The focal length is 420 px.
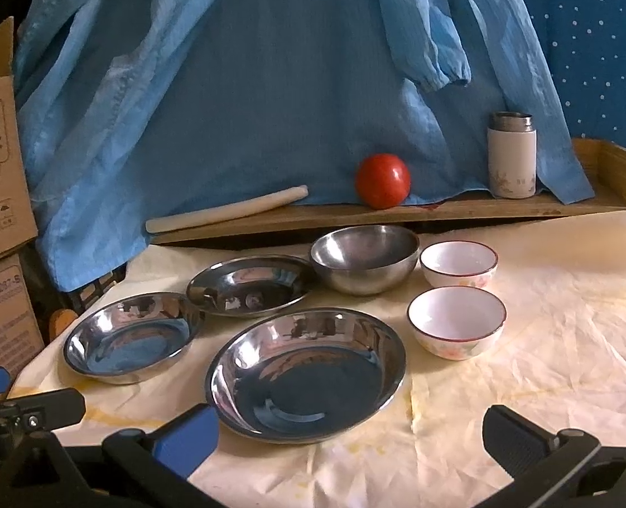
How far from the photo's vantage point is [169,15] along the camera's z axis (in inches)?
13.96

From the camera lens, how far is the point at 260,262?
1.793 feet

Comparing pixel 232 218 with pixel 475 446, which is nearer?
pixel 475 446

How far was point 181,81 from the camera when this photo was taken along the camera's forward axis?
0.531 m

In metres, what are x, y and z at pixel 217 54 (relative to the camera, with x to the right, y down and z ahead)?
(-0.137, -0.281, 0.525)

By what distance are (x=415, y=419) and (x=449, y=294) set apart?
0.145 m

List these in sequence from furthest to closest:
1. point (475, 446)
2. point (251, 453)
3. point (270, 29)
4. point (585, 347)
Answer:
point (270, 29), point (585, 347), point (251, 453), point (475, 446)

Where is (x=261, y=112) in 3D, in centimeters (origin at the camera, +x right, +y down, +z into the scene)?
(-7.4, -19.9, 55.7)

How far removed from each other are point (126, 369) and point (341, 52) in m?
0.445

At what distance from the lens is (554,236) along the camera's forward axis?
46.3 cm

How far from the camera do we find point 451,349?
323mm

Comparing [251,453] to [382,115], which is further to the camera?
[382,115]

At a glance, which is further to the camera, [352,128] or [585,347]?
[352,128]

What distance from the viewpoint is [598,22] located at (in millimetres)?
420

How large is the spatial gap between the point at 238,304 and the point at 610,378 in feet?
1.325

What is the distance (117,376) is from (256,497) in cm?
19.7

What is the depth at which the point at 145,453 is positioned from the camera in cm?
7.6

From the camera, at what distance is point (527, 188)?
0.490 m

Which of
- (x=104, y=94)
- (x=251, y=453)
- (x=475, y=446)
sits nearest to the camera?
(x=475, y=446)

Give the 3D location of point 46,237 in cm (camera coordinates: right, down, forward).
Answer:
(-32.4, -3.0, 43.0)

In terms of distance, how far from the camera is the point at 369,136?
1.765ft

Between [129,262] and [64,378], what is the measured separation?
0.248 metres

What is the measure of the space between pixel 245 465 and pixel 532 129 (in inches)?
19.49
